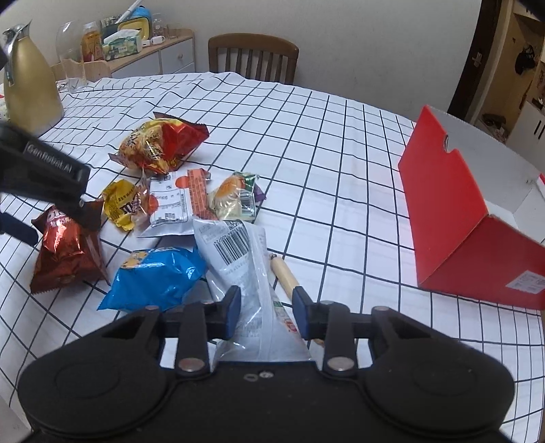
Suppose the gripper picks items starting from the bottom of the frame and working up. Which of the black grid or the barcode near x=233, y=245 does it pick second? the black grid
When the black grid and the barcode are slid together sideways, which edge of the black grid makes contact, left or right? left
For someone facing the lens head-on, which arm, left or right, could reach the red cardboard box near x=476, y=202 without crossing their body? left
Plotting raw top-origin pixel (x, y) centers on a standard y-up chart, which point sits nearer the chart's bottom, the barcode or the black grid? the black grid
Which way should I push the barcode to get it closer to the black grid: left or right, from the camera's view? right
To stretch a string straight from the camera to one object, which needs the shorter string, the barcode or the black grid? the barcode
